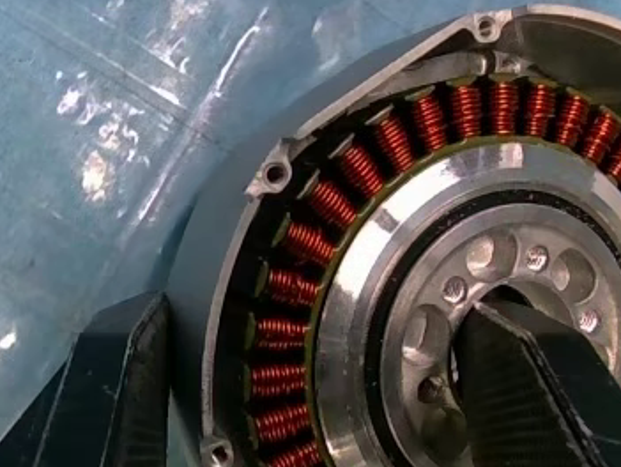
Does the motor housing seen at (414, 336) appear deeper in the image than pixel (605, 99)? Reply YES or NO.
NO.
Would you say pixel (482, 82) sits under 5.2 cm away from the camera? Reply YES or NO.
NO.
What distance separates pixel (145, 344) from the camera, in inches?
3.3 in.
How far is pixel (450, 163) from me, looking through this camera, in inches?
3.9 in.
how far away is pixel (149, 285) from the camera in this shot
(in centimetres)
11.0 cm.
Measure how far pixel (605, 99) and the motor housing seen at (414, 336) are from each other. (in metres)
0.054 m.
